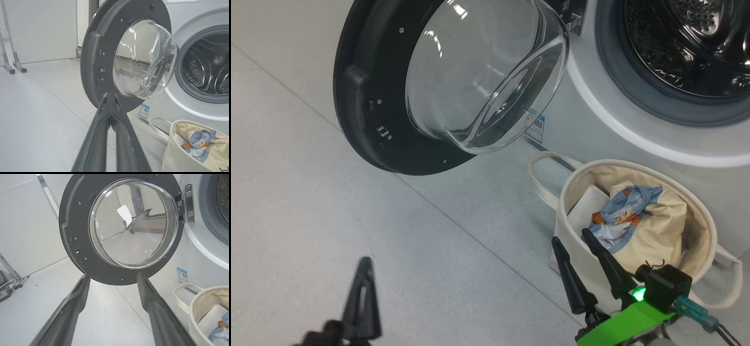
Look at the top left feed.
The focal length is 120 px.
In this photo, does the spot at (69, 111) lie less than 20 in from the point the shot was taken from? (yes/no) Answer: No
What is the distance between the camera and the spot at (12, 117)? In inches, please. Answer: About 32.0 in.
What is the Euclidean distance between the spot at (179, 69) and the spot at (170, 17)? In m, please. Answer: It comes to 0.268 m.
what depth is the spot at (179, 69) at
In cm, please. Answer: The depth is 62.0 cm.
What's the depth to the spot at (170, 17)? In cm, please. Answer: Looks like 54.9 cm.
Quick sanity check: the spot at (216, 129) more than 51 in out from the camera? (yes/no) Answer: No
